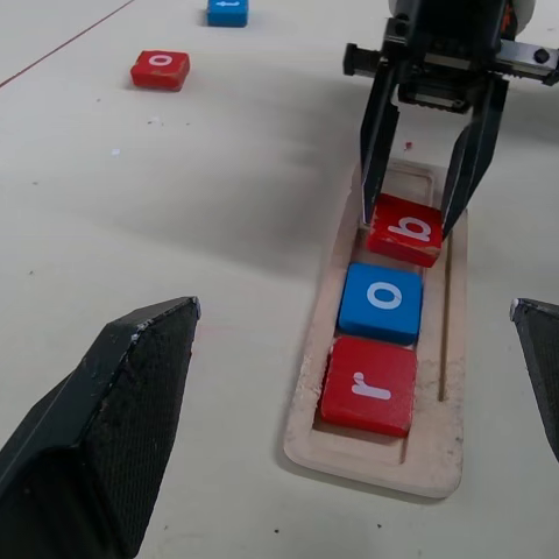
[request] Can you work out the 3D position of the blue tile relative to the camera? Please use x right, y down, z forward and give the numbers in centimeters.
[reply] (2.6, 0.9, 18.1)
